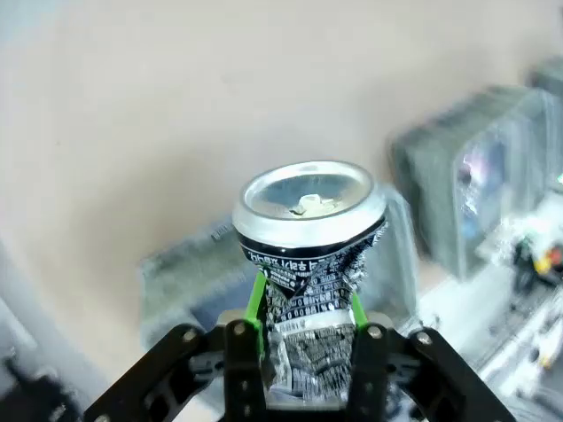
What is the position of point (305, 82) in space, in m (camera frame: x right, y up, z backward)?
(0.027, 0.145, -0.341)

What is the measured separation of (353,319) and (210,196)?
0.256 metres

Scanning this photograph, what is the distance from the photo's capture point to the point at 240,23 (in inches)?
11.79

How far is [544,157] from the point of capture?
423 millimetres

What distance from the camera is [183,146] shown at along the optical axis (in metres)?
0.321

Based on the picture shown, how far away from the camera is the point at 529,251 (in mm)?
765

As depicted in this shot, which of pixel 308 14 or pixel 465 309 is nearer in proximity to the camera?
pixel 308 14

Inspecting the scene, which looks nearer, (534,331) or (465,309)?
(465,309)

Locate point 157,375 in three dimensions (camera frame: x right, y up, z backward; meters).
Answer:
(-0.038, -0.050, -0.085)

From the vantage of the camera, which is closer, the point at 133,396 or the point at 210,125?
the point at 133,396

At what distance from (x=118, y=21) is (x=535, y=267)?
49.47 inches

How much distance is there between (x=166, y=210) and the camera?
13.13 inches

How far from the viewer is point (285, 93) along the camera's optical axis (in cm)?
33.8

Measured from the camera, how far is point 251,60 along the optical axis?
1.036 ft

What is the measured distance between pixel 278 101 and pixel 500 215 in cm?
44.6

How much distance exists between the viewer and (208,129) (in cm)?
32.5

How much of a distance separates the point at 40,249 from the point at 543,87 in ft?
2.762

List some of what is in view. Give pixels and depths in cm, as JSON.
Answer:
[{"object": "grey basket", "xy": [175, 277], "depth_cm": 29.7}, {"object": "dark can", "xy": [308, 238], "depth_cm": 10.6}]
